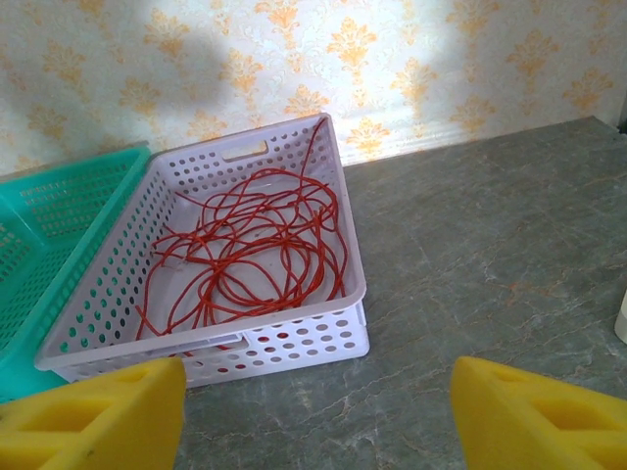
> quick one: does the teal basket at (60, 211) move right or left to get to the white basket at (318, 343)?
Options: left | right
right
> With the white basket at (318, 343) as the destination, does the teal basket at (60, 211) travel closer to the camera or farther from the camera?
Options: closer | farther
closer
> Is the white basket at (318, 343) too wide to grasp if the fingers open to 20 cm?
Options: No | Yes
Yes
> Toward the white basket at (318, 343), does the teal basket at (60, 211) need to move up or down in the image?
Options: up | down
down
